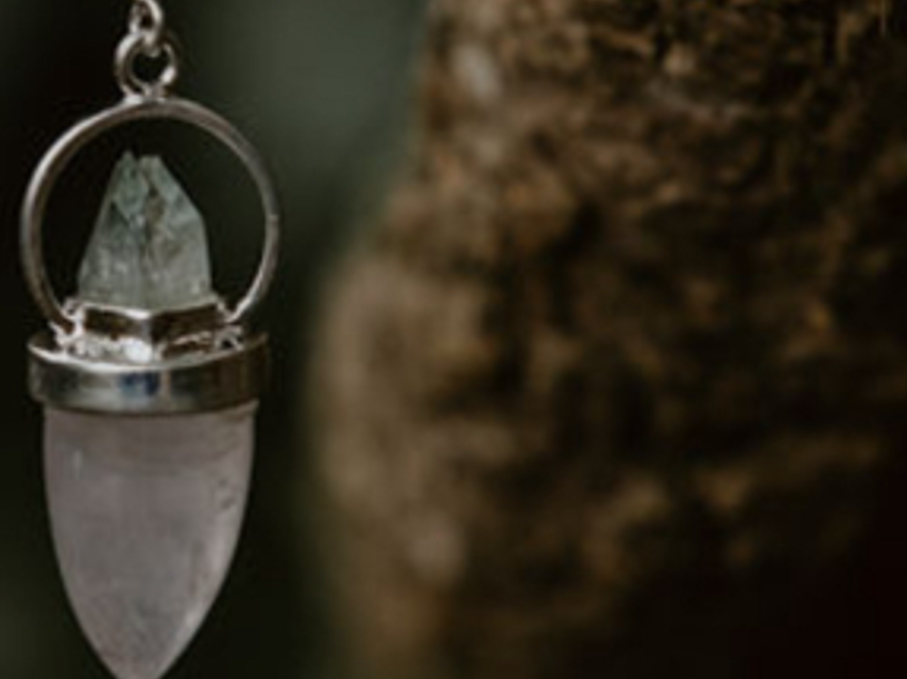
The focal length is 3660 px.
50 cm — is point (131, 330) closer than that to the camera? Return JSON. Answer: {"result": true}
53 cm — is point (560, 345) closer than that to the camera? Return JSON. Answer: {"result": true}
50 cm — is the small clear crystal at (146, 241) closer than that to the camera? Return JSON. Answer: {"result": true}
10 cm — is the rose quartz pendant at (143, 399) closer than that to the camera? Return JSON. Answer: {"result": false}
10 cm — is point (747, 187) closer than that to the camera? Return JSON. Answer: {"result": false}
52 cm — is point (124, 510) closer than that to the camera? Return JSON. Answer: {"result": true}
